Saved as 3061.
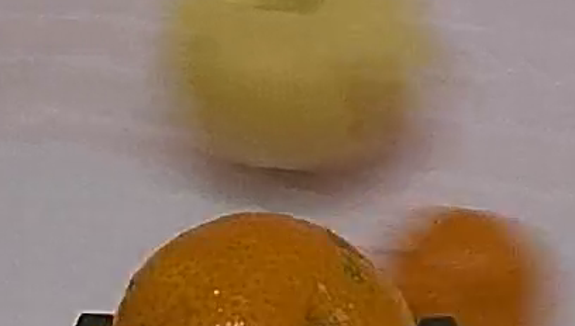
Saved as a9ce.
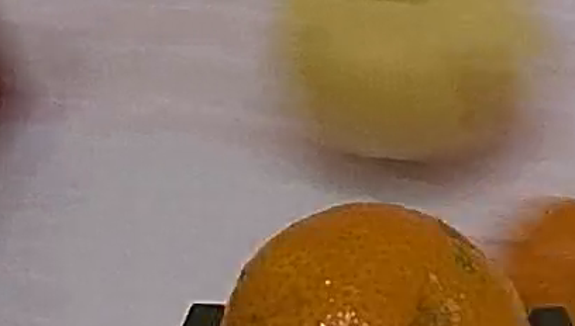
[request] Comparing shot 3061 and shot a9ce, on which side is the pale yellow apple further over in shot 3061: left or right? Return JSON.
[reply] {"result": "left"}
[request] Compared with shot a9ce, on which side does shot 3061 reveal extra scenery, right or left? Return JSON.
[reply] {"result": "right"}
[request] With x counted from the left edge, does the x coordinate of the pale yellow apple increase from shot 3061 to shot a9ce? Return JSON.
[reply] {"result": "yes"}
